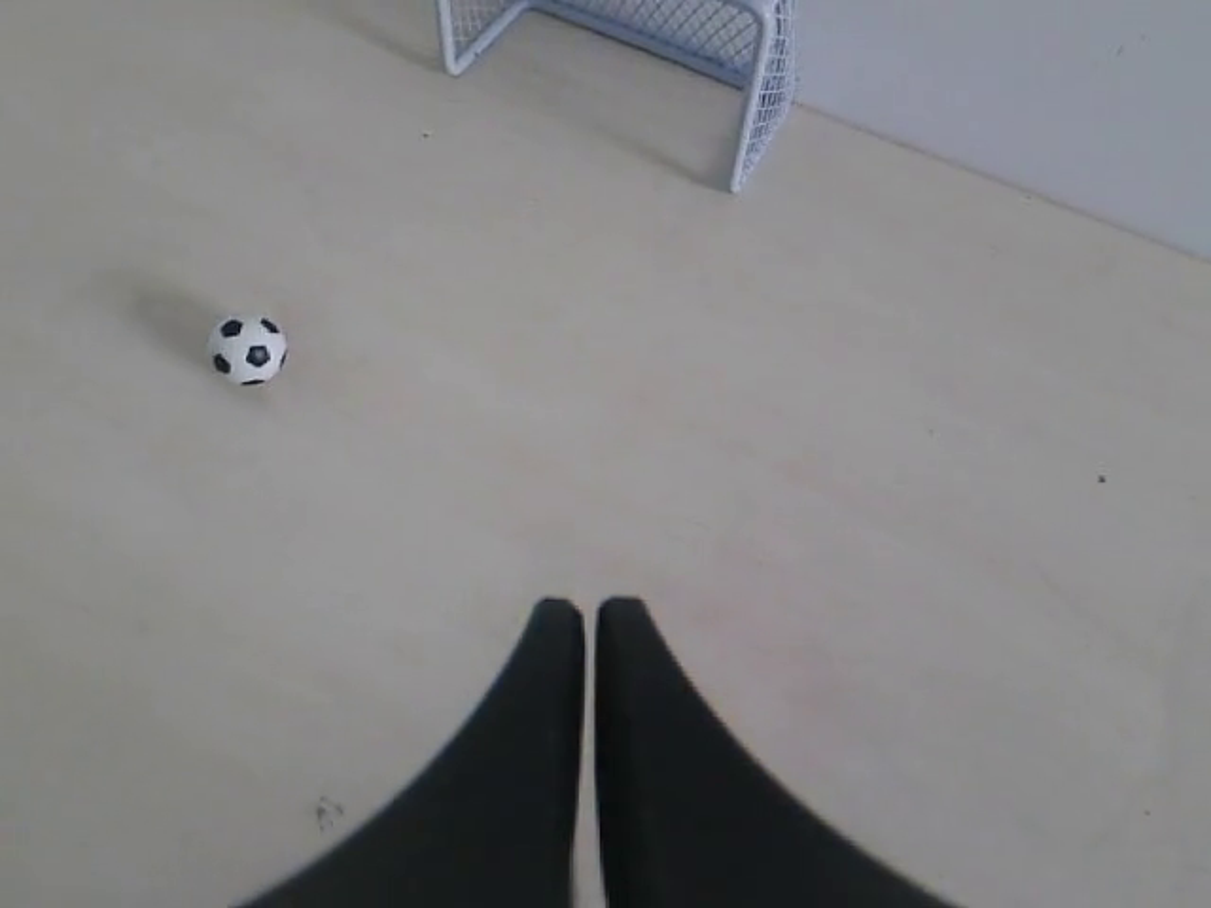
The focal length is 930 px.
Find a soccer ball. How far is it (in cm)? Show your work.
Position in the image: (246, 349)
Opposite edges: (247, 318), (247, 384)
Span in the image = 384 - 318 = 66 px
True span ~ 3.1 cm
Depth = focal length * true span / span in the image = 930 * 3.1 / 66 = 43.7 cm
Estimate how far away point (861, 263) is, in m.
0.519
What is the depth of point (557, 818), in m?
0.070
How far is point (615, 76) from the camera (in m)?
0.591
